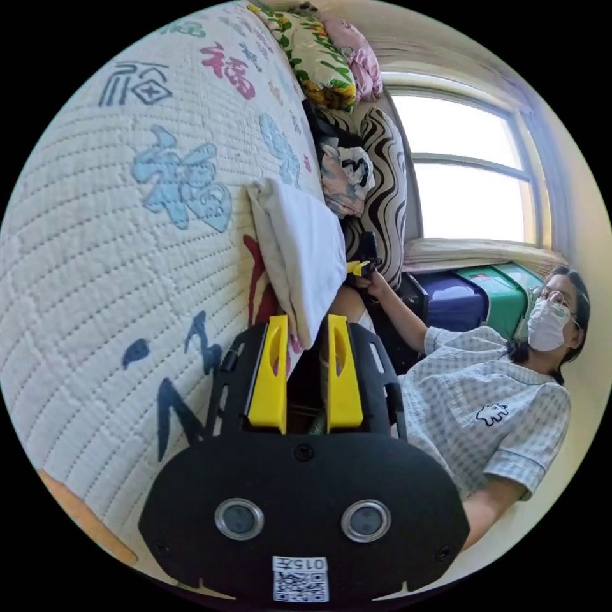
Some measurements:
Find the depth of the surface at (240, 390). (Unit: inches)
2.8
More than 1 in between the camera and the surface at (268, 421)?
Yes
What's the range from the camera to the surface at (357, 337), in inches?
3.8
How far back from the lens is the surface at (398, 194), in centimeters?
60.3
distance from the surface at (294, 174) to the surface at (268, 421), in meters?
0.339
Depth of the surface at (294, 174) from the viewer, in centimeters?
25.4
